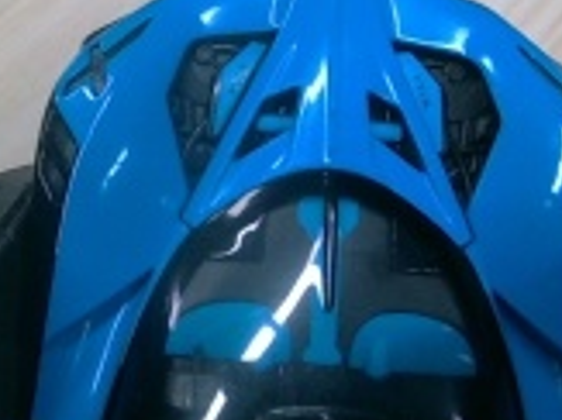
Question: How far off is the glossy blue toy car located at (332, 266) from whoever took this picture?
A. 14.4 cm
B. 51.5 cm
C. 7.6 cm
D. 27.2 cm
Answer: C.

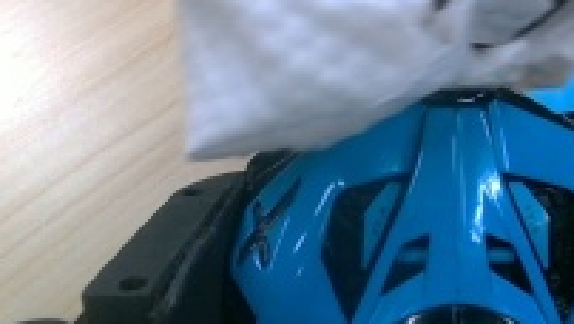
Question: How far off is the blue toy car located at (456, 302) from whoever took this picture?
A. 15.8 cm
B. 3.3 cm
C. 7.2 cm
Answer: C.

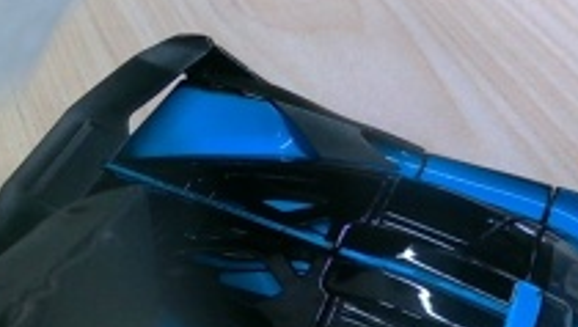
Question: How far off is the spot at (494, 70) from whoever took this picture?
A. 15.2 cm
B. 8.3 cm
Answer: A.

